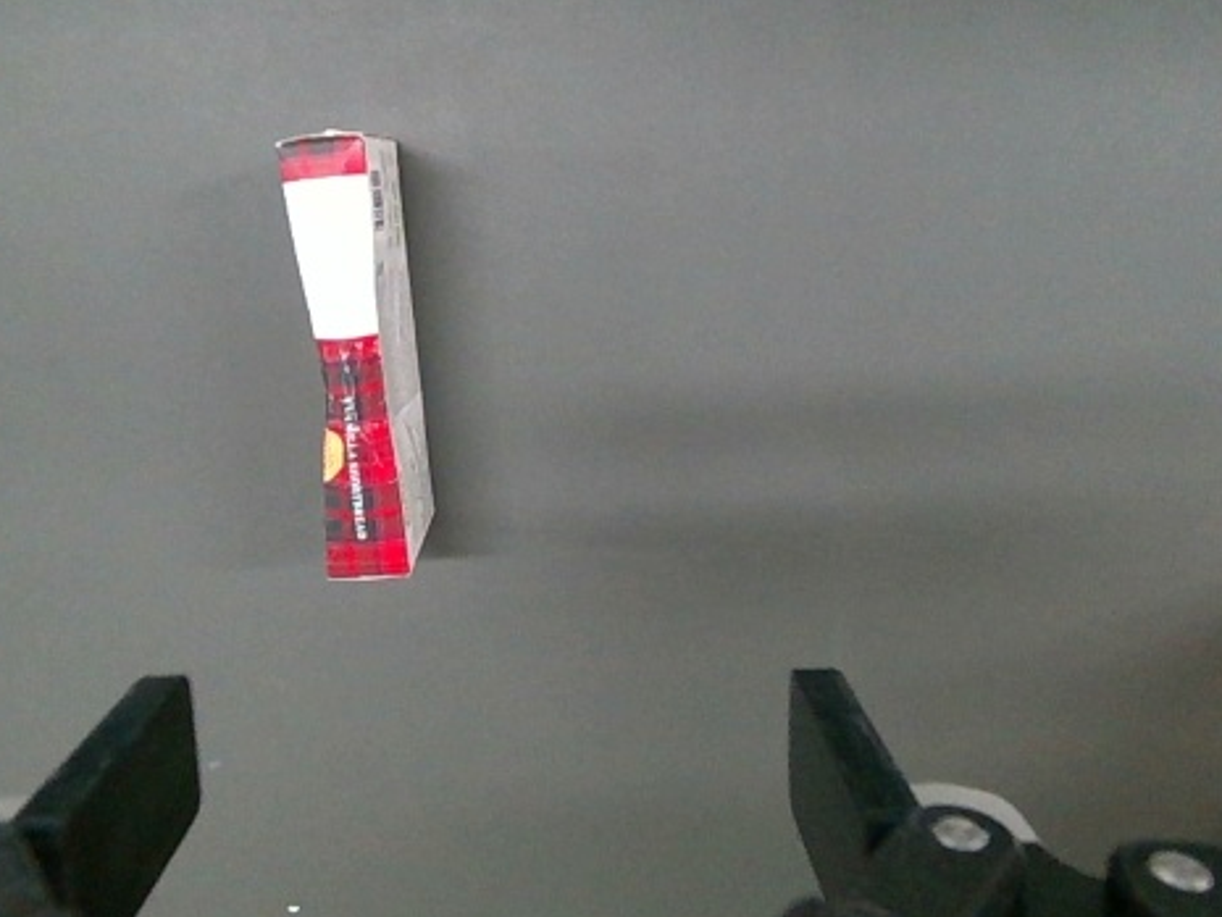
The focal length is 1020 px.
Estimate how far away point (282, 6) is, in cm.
49.8
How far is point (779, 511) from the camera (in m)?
0.552
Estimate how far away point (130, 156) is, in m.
0.512
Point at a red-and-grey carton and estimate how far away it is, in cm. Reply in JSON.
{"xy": [358, 353], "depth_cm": 47.0}
